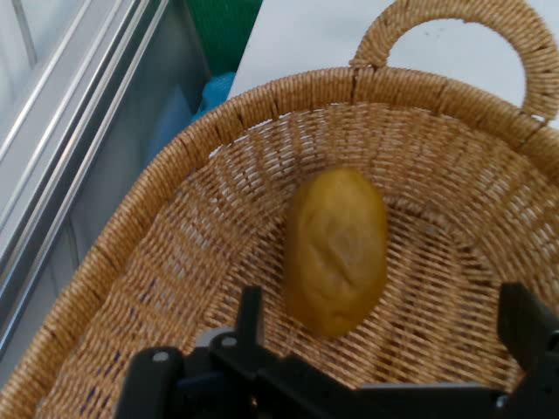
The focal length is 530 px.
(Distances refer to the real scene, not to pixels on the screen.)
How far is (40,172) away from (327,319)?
10.96 inches

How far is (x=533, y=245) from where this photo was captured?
0.295 meters

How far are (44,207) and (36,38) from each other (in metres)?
0.158

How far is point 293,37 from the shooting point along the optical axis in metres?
0.427

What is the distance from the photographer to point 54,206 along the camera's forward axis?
0.439 meters

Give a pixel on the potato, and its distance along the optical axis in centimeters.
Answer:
(335, 250), 26.4 centimeters

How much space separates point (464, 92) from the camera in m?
0.284

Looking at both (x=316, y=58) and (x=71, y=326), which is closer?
(x=71, y=326)

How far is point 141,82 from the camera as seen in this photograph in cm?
61.1

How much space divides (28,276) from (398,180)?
0.291 m

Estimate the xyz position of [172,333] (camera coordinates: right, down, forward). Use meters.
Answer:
(-0.061, 0.071, 0.302)

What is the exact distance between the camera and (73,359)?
26.2 cm

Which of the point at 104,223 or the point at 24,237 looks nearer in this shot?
the point at 24,237

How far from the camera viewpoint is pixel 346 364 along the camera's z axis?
293 millimetres

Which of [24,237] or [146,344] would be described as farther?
[24,237]

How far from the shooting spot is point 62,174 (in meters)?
0.444

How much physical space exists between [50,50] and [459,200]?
382mm

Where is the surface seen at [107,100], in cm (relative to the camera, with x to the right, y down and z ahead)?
(-16.1, -10.1, 49.6)
